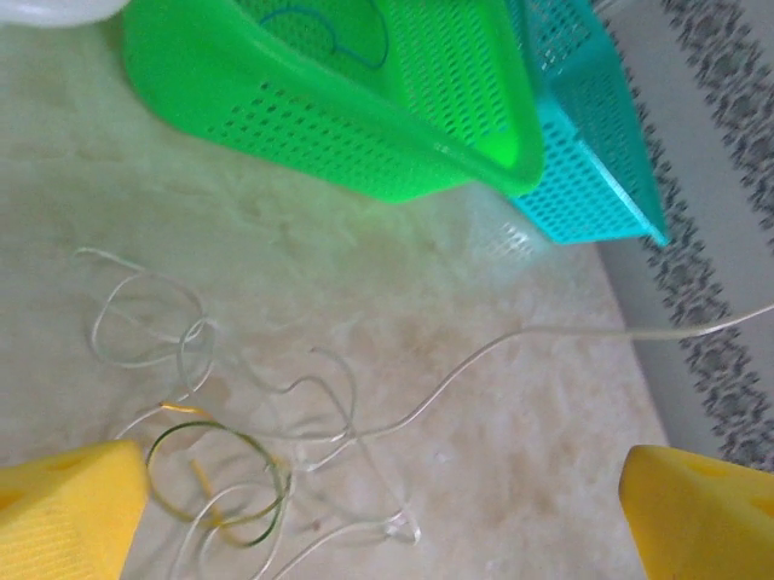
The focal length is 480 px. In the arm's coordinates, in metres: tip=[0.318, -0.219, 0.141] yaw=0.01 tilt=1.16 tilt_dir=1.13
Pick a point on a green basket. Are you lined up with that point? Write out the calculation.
Green basket: pixel (237, 83)
Where the gripper would land if it went straight down: (136, 507)
Offset right in the image ≈ -0.025 m, after correcting for the viewing angle (in raw pixels, the point is right of the landing spot)
Offset up in the image ≈ 0.148 m
Image right, in the arm's axes = (cos(yaw), sin(yaw)) = (cos(0.01), sin(0.01)) = (1.000, 0.010)
Image up, in the arm's axes = (-sin(yaw), cos(yaw)) = (-0.010, 1.000)
Move = offset right · image right + offset up · image up = -0.025 · (1.000, 0.010) + 0.148 · (-0.010, 1.000) = (-0.026, 0.148) m
Target = tip + move = (0.318, -0.219) + (-0.026, 0.148) = (0.292, -0.071) m
Distance to move = √((-0.026)² + 0.148²) = 0.150 m
Lined up (within 0.02 m)? 0.150 ≥ 0.02, so no
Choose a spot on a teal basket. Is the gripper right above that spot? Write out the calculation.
Teal basket: pixel (595, 193)
Where the gripper would land if it went straight down: (136, 507)
Offset right in the image ≈ 0.300 m
Offset up in the image ≈ 0.275 m
Image right, in the arm's axes = (cos(yaw), sin(yaw)) = (cos(0.01), sin(0.01)) = (1.000, 0.010)
Image up, in the arm's axes = (-sin(yaw), cos(yaw)) = (-0.010, 1.000)
Move = offset right · image right + offset up · image up = 0.300 · (1.000, 0.010) + 0.275 · (-0.010, 1.000) = (0.297, 0.278) m
Target = tip + move = (0.318, -0.219) + (0.297, 0.278) = (0.615, 0.059) m
Distance to move = √(0.297² + 0.278²) = 0.407 m
Lined up (within 0.02 m)? 0.407 ≥ 0.02, so no
